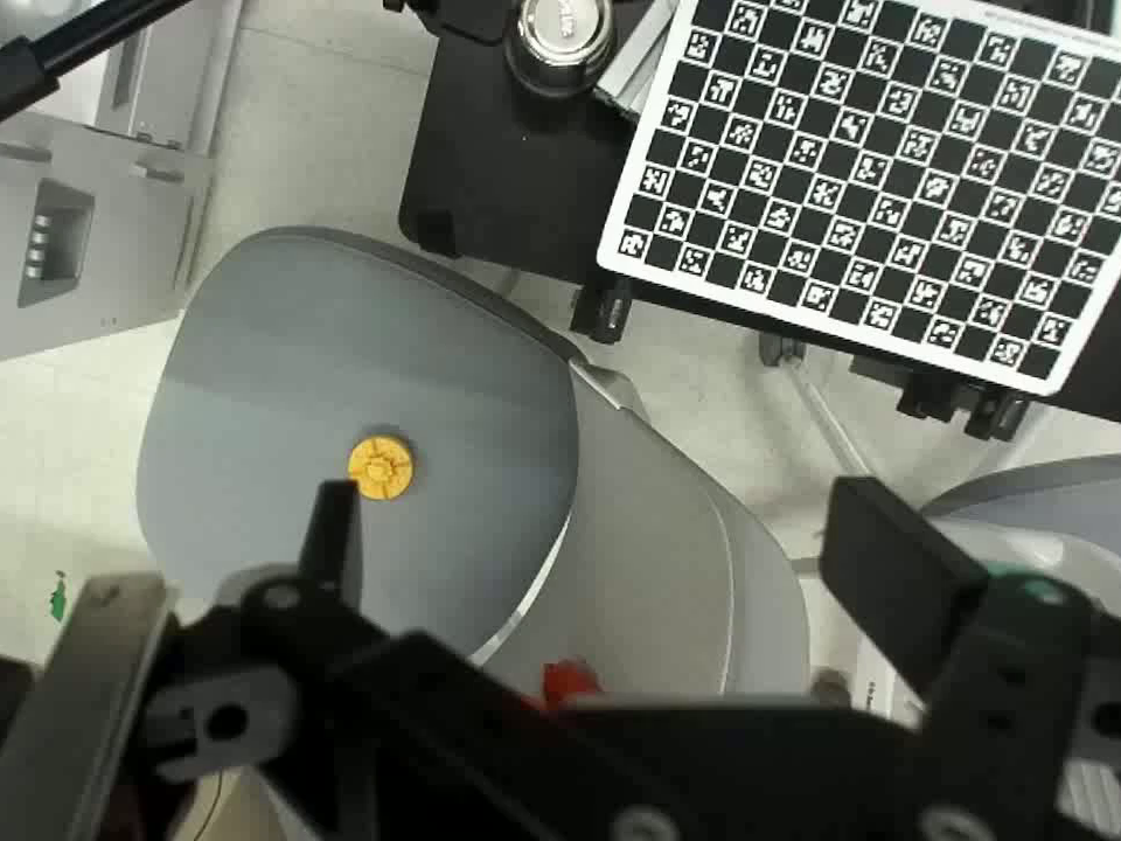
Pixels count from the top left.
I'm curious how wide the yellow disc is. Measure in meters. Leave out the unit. 0.078
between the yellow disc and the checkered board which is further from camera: yellow disc
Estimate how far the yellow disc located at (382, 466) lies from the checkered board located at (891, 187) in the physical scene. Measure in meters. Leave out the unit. 0.585
